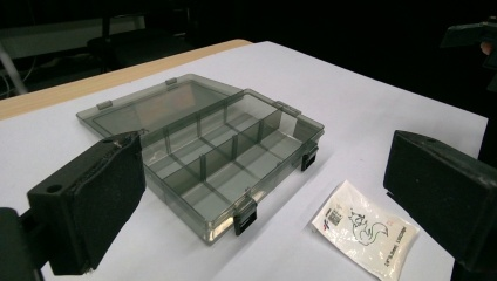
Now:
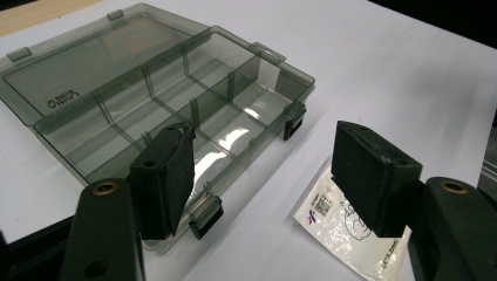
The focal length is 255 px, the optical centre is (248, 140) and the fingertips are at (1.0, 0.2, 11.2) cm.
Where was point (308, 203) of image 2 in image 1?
[322, 214]
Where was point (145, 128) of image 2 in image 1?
[194, 157]
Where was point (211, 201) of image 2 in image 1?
[250, 203]
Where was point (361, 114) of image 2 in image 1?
[363, 156]
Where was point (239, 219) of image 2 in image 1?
[268, 225]
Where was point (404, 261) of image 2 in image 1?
[405, 263]
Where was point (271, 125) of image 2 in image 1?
[292, 154]
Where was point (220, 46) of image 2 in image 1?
[251, 103]
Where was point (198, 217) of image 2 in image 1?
[240, 212]
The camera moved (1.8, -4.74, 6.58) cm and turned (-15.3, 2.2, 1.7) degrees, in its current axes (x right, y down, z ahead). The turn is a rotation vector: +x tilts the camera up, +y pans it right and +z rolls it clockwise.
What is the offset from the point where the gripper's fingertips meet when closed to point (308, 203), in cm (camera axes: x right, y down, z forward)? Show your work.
Same point in image 1: (322, 214)
Lens distortion: small
With the camera's turn undone = (322, 214) rotated by (15.3, -2.2, -1.7) degrees = (310, 142)
Disparity in y = 142 - 203 = -61 px
Pixels from centre = 142 - 140 = 2 px
Depth = (focal length * move down - pixels from centre * move ahead) / disparity = (255 * (-4.74) - 2 * 6.58) / (-61) = (-1208.7 - 13.16) / (-61) = -1221.86 / (-61) = 20.0 cm
Right of the camera = (x - centre x) * depth / focal length = (308 - 248) * 20.0 / 255 = 4.7 cm
Down from the camera = (y - centre y) * depth / focal length = (203 - 140) * 20.0 / 255 = 4.9 cm
From the fingertips = (right, down, depth) - fingertips = (4.7, 4.9, 20.0) - (1.0, 0.2, 11.2) = (3.7, 4.7, 8.8) cm
Would the fingertips close on that exact spot? no
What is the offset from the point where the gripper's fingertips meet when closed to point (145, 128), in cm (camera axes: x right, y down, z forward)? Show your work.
Same point in image 1: (194, 157)
Lens distortion: small
With the camera's turn undone = (194, 157) rotated by (15.3, -2.2, -1.7) degrees = (182, 90)
Disparity in y = 90 - 128 = -38 px
Pixels from centre = 90 - 140 = -50 px
Depth = (focal length * move down - pixels from centre * move ahead) / disparity = (255 * (-4.74) - (-50) * 6.58) / (-38) = (-1208.7 - (-329)) / (-38) = -879.7 / (-38) = 23.2 cm
Right of the camera = (x - centre x) * depth / focal length = (145 - 248) * 23.2 / 255 = -9.4 cm
Down from the camera = (y - centre y) * depth / focal length = (128 - 140) * 23.2 / 255 = -1.1 cm
From the fingertips = (right, down, depth) - fingertips = (-9.4, -1.1, 23.2) - (1.0, 0.2, 11.2) = (-10.4, -1.3, 12.0) cm
Would the fingertips close on that exact spot? no
